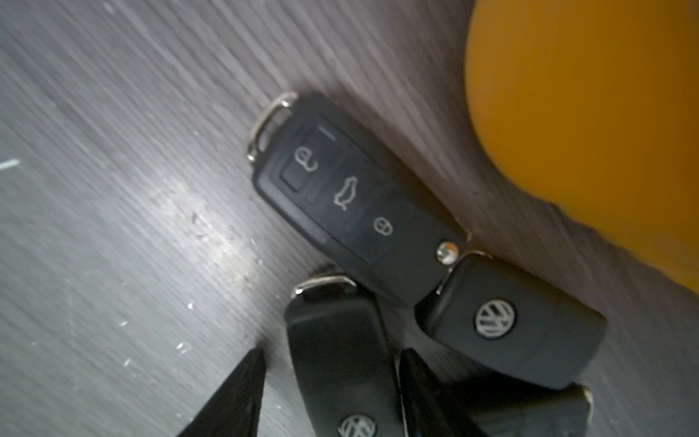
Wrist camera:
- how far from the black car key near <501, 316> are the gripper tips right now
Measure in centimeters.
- The distance separating the black car key near <501, 316> from the fingertips is 5.8cm.
